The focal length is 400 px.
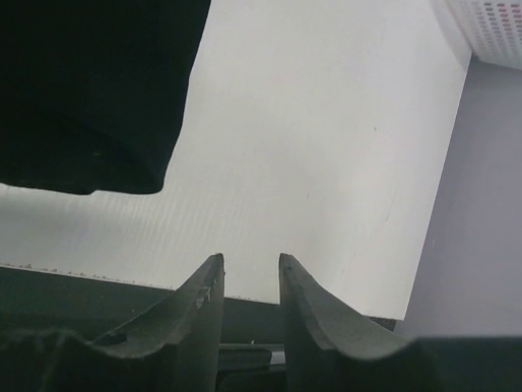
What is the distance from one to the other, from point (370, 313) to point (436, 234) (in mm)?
179

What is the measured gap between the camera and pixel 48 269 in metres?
0.18

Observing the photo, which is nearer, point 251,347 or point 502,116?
point 251,347

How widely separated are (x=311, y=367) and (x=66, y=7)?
0.18 metres

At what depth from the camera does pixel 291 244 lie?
0.34 m

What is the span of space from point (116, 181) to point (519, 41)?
1.626 ft

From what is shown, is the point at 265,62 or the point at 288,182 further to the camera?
the point at 288,182

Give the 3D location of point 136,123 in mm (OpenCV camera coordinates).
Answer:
(-61, -35, 193)

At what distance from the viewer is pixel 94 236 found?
0.20m

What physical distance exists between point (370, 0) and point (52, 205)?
0.35 m

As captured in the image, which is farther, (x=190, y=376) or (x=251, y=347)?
(x=251, y=347)

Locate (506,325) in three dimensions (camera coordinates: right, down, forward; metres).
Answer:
(0.320, 0.168, 0.500)

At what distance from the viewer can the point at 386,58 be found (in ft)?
1.43

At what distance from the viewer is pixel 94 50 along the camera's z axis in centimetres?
17.8

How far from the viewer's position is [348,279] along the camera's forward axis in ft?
1.39

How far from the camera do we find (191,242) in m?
0.25

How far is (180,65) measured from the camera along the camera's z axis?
220mm
